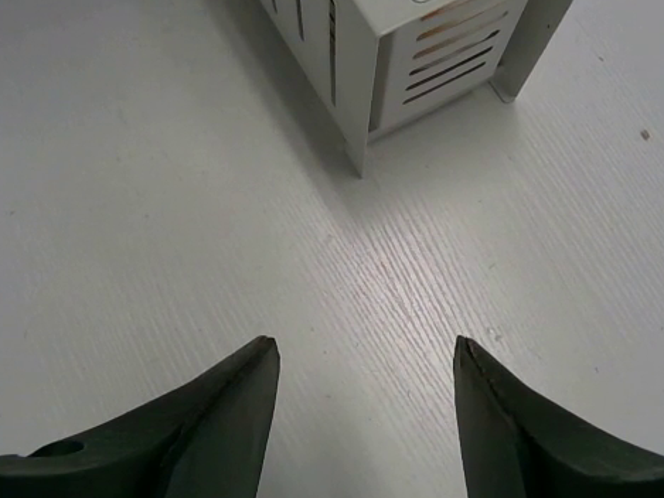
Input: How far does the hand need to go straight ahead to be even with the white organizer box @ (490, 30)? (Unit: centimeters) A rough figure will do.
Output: 17 cm
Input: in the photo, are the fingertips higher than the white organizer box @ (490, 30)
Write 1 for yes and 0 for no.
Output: 0
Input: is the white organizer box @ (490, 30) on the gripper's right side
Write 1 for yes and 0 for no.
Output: 1
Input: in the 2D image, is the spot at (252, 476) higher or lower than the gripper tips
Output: lower
